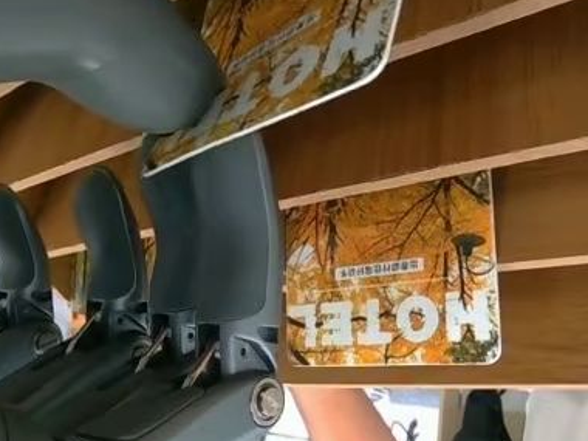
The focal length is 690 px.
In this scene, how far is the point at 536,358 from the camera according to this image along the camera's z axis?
0.514 ft

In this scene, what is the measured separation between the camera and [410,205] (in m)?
0.159

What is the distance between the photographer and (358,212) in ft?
0.544

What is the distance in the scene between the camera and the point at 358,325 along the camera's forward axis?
0.159m

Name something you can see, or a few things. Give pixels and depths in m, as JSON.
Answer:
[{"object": "rack", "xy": [581, 95], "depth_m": 0.123}]

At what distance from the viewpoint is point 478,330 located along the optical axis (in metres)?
0.142

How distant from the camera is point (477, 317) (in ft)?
0.469

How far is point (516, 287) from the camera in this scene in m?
0.165

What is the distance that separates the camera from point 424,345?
0.148 metres
